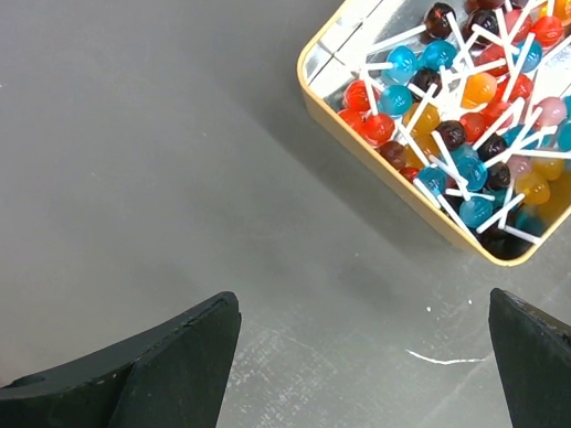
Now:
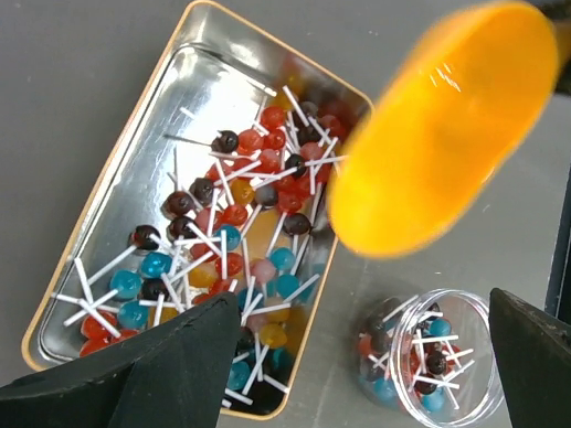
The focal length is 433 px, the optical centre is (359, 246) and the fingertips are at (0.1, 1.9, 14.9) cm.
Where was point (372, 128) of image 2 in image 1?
out of view
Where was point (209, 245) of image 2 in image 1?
[505, 51]
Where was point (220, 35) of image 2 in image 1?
out of view
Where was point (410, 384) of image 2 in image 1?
out of view
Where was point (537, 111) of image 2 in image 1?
out of view
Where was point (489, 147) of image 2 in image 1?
out of view
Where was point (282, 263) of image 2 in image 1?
out of view
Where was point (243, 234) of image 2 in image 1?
[545, 59]
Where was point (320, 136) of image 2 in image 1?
out of view
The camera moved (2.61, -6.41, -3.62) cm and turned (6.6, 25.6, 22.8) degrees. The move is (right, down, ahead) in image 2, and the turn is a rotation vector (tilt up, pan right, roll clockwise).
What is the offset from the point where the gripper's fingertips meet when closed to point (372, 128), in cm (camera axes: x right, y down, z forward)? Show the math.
Match in image 1: out of view, so can't triangulate
Estimated depth ≈ 14.7 cm
Right of the camera = (x − centre x) × depth ÷ focal length = (372 − 359) × 14.7 ÷ 433 = 0.4 cm
Down from the camera = (y − centre y) × depth ÷ focal length = (128 − 246) × 14.7 ÷ 433 = -4.0 cm
From the fingertips = (right, down, depth) − fingertips = (0.4, -4.0, 14.7) − (0.1, 1.9, 14.9) = (0.3, -5.9, -0.2) cm
Is that point where the fingertips would close? no
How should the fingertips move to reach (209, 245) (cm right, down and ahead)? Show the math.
Match in image 1: (505, 51)
Lens distortion: small
Without the rotation = (505, 51) rotated by (-6.6, -25.6, -22.8) degrees = (237, 108)
Parallax in y = 108 − 245 = -137 px
Pixels from centre = 108 − 246 = -138 px
Depth = (focal length × move down − pixels from centre × move ahead) ÷ parallax = (433 × (-6.41) − (-138) × (-3.62)) ÷ (-137) = (-2775.53 − 499.56) ÷ (-137) = -3275.09 ÷ (-137) = 23.9 cm
Right of the camera = (x − centre x) × depth ÷ focal length = (209 − 359) × 23.9 ÷ 433 = -8.3 cm
Down from the camera = (y − centre y) × depth ÷ focal length = (245 − 246) × 23.9 ÷ 433 = -0.1 cm
From the fingertips = (right, down, depth) − fingertips = (-8.3, -0.1, 23.9) − (0.1, 1.9, 14.9) = (-8.4, -2.0, 9.0) cm
Is that point where the fingertips would close? no
